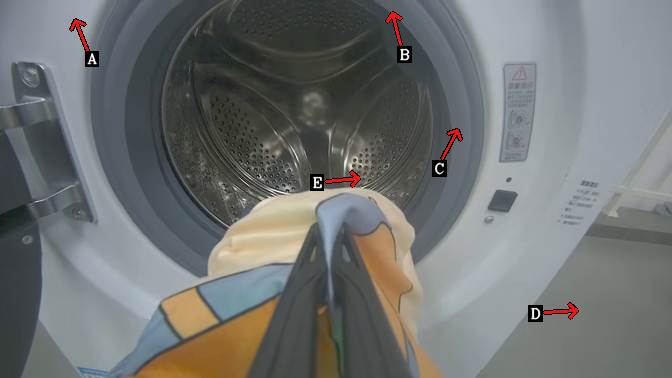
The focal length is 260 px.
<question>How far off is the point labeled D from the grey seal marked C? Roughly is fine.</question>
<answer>Roughly 88 cm.</answer>
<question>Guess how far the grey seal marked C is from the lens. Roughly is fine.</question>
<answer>Roughly 21 cm.</answer>
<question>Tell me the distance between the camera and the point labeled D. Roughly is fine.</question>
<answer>Roughly 72 cm.</answer>
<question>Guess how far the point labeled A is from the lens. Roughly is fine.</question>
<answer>Roughly 15 cm.</answer>
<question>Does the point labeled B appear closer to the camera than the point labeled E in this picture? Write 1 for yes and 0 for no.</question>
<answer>1</answer>
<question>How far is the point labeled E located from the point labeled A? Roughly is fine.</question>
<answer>Roughly 49 cm.</answer>
